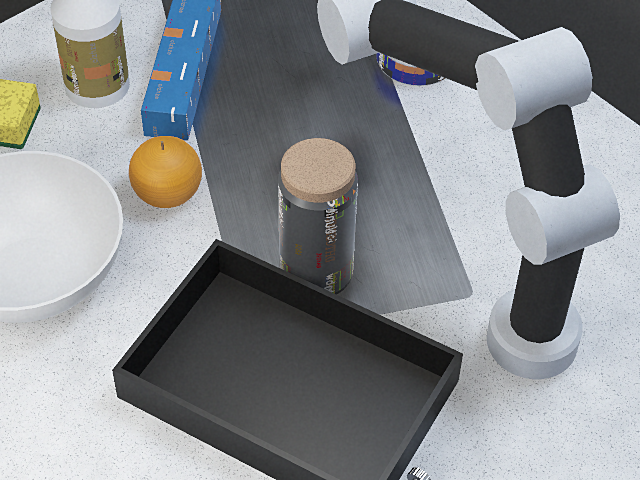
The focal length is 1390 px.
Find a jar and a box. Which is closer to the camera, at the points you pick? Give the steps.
Jar: pixel (318, 213), depth ≈ 115.9 cm
Box: pixel (180, 68), depth ≈ 139.0 cm
Compare the depths: 115.9 < 139.0
Closer to the camera: jar
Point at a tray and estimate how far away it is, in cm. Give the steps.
Location: (286, 373)
Edge pixels: (154, 316), (421, 440)
Span in pixels = √((421 − 154)² + (440 − 316)²) = 294 px
True span ≈ 25.1 cm
Depth = focal length × true span ÷ span in pixels = 1390 × 25.1 ÷ 294 = 118.7 cm
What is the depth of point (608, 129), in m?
1.40
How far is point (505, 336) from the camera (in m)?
1.20
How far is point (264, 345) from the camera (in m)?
1.23
